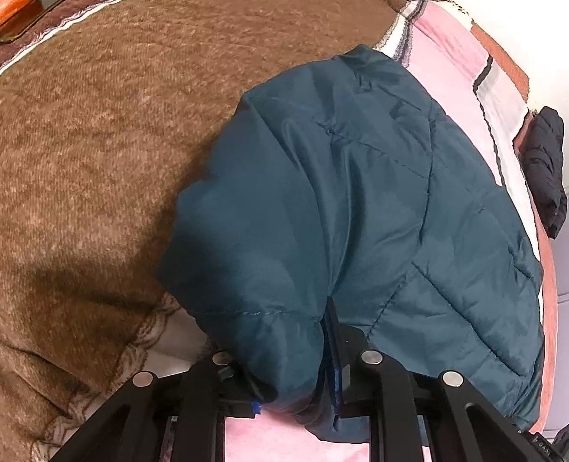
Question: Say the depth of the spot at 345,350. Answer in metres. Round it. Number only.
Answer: 0.08

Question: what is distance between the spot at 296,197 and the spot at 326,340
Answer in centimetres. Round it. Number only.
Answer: 6

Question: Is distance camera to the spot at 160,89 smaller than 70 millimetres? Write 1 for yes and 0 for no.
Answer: 0

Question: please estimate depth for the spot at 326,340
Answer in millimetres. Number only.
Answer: 89

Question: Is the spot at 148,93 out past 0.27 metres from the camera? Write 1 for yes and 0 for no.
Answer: 0

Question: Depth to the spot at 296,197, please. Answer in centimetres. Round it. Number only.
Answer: 11

